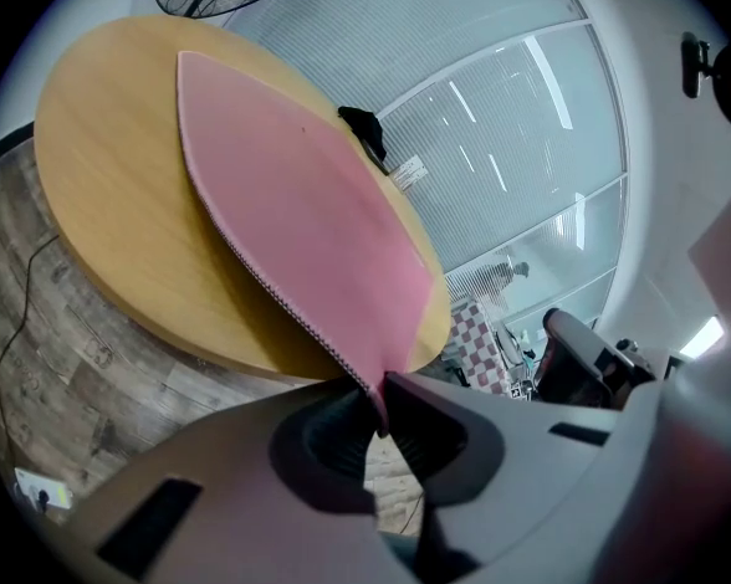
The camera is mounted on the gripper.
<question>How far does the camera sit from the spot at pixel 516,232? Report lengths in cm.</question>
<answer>100.7 centimeters.</answer>
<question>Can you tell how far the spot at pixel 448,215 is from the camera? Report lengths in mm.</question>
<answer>Depth: 1005 millimeters.</answer>
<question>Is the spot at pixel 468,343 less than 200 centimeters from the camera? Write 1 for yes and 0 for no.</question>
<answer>1</answer>
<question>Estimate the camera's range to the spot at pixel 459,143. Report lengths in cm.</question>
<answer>Roughly 71.3 centimeters.</answer>
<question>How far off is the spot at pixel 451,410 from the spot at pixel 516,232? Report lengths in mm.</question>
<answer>approx 1432 millimeters</answer>
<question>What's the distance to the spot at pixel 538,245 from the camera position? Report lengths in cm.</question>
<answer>Looks like 103.4 centimeters.</answer>
